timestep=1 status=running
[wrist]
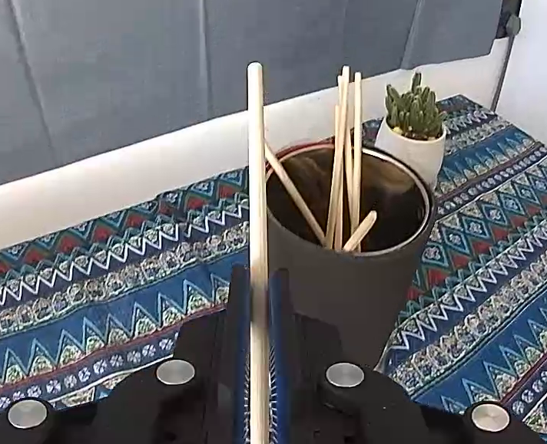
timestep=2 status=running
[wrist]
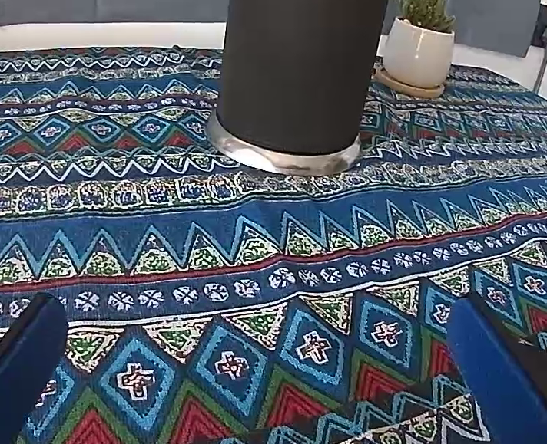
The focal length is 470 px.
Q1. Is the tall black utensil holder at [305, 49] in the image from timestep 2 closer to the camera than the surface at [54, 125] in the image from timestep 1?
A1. yes

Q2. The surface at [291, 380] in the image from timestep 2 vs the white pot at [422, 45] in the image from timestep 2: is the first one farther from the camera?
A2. no

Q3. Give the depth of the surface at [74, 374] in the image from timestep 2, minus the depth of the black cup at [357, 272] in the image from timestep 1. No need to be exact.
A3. -0.08 m

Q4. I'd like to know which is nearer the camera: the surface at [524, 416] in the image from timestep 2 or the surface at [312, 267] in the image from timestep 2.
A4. the surface at [524, 416] in the image from timestep 2

